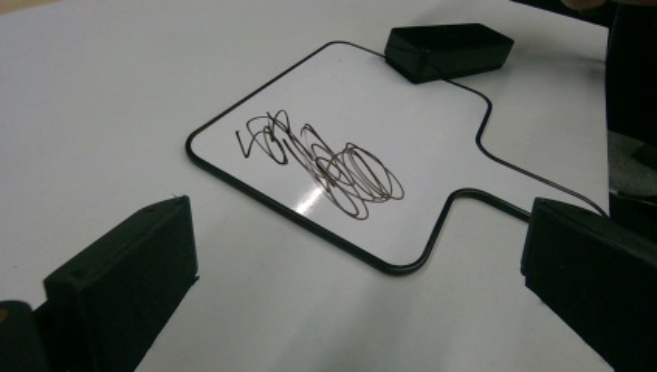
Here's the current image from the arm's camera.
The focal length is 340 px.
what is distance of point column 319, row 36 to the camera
approximately 33.7 centimetres
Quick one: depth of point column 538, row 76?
approximately 33.3 centimetres
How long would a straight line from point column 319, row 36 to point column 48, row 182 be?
approximately 25.8 centimetres
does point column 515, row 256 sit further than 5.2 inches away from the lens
yes
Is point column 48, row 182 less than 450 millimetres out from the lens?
yes
